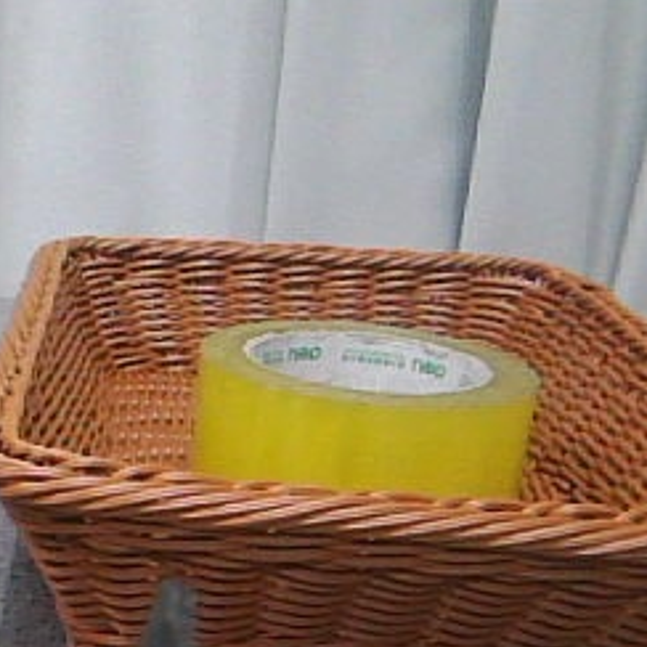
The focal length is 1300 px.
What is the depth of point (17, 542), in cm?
42.8
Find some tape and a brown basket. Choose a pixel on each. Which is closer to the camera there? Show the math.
Tape: pixel (367, 407), depth ≈ 38.2 cm
Brown basket: pixel (433, 587), depth ≈ 31.2 cm
Depths: 31.2 < 38.2
Closer: brown basket
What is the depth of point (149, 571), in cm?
31.1
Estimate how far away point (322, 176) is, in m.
0.755
